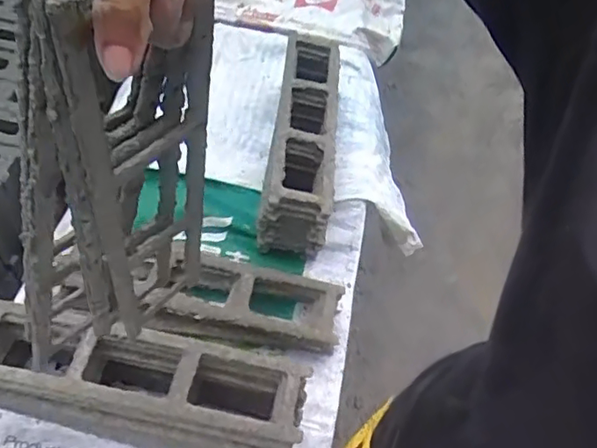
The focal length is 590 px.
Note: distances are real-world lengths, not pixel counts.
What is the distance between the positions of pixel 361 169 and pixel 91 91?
779 mm

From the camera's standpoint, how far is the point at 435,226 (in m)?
1.825

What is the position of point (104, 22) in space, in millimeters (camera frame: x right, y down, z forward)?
(-77, -80, 235)

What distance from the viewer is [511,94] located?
7.206 ft

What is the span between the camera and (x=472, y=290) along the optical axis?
67.44 inches

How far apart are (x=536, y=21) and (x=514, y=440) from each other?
0.784ft

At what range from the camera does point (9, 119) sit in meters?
1.403

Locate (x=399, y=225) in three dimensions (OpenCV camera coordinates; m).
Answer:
(0.174, 0.002, 1.021)

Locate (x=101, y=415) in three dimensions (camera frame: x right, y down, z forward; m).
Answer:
(-0.215, 0.209, 0.645)

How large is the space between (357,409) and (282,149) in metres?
0.890

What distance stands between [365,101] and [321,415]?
0.626m

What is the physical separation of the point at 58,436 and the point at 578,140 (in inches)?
27.01

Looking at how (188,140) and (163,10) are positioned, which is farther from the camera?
(188,140)

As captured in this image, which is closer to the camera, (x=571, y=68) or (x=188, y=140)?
(x=571, y=68)

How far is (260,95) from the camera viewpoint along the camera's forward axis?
1.124 m

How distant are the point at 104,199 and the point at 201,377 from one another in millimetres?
398

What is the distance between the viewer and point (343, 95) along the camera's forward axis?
1.119m

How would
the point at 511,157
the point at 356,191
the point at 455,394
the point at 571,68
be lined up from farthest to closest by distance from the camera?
1. the point at 511,157
2. the point at 356,191
3. the point at 455,394
4. the point at 571,68

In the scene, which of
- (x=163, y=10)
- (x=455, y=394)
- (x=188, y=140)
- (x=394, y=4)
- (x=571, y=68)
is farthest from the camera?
(x=394, y=4)

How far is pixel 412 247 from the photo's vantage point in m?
1.067

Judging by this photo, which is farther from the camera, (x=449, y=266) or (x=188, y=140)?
(x=449, y=266)

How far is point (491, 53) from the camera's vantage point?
225.1 cm

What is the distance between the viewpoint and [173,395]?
2.090 ft
